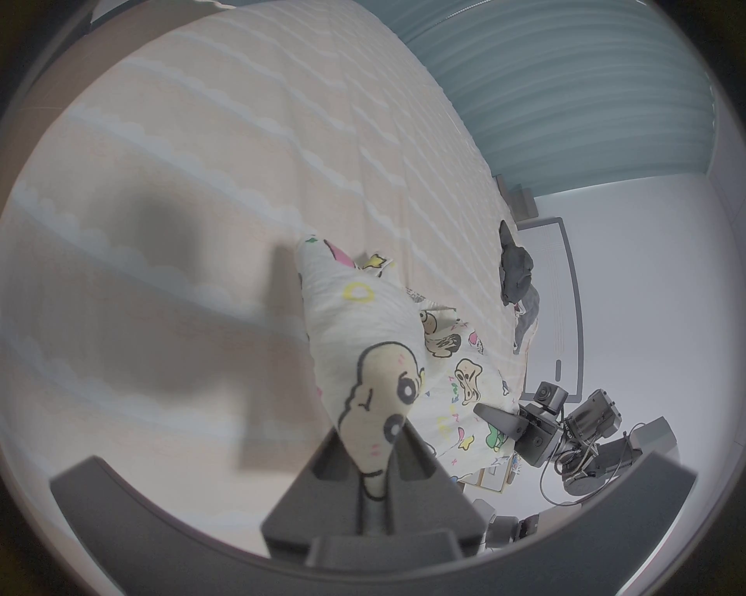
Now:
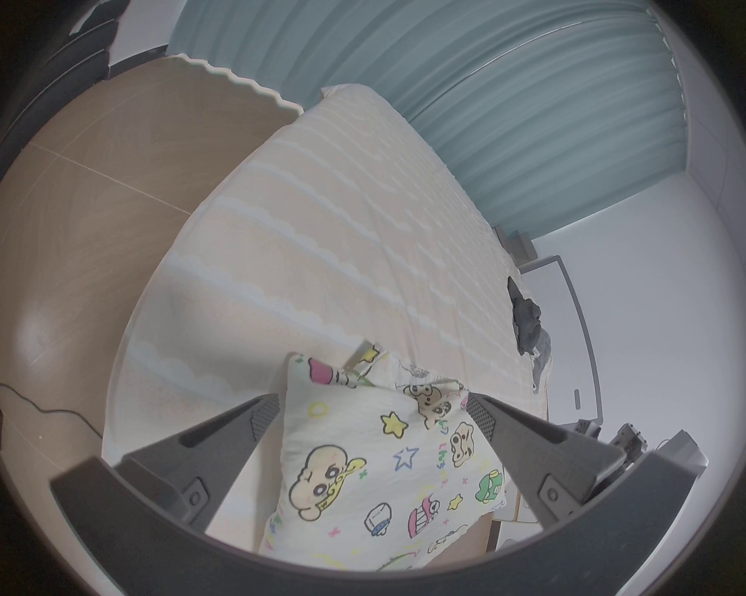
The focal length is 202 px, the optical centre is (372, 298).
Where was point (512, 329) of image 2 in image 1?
[498, 272]
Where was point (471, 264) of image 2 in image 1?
[451, 177]
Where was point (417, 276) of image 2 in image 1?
[340, 131]
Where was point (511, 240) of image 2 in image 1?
[512, 194]
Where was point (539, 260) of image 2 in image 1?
[539, 219]
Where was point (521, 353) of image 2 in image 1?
[505, 302]
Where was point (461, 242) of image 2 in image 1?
[440, 150]
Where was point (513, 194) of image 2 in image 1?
[518, 141]
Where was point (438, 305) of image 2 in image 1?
[374, 177]
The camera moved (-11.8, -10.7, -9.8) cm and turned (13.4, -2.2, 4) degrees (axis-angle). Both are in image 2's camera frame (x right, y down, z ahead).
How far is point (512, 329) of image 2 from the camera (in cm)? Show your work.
Same point in image 1: (498, 272)
Lens distortion: too large to triangulate
Estimated depth ≈ 78.5 cm
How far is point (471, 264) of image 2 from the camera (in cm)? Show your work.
Same point in image 1: (451, 177)
Lens distortion: too large to triangulate
Estimated depth ≈ 61.1 cm
